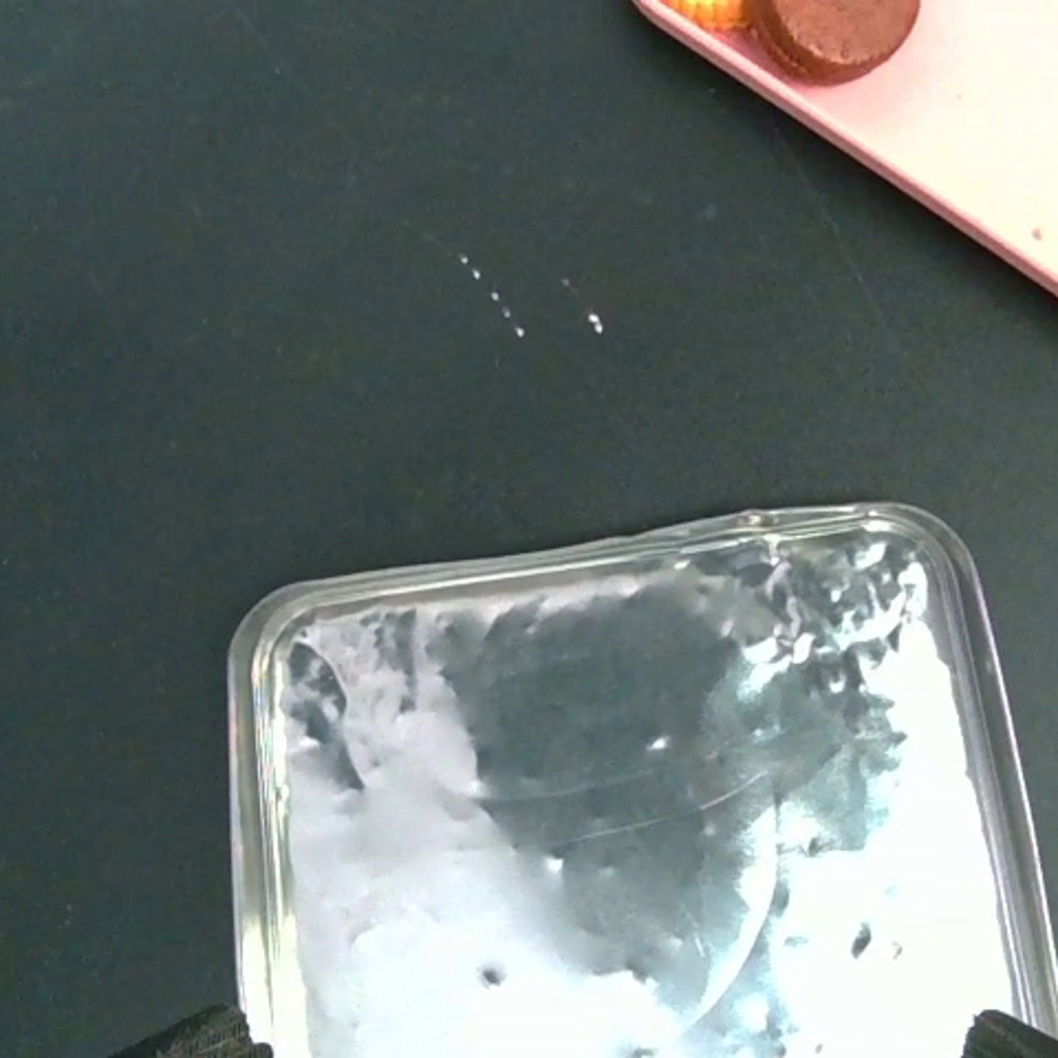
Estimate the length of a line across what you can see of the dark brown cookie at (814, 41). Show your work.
Real size ≈ 3.6 cm
Edge pixels: (761, 41), (902, 41)
Size in pixels = 902 − 761 = 141 px
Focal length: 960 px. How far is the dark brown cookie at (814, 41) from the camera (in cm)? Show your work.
Depth = focal length × real size / size in pixels = 960 × 3.6 / 141 = 24.5 cm
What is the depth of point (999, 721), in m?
0.230
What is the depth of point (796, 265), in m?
0.255
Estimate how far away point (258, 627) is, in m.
0.247
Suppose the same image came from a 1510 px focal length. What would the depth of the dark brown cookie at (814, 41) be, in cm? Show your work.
Depth = focal length × real size / size in pixels = 1510 × 3.6 / 141 = 38.6 cm
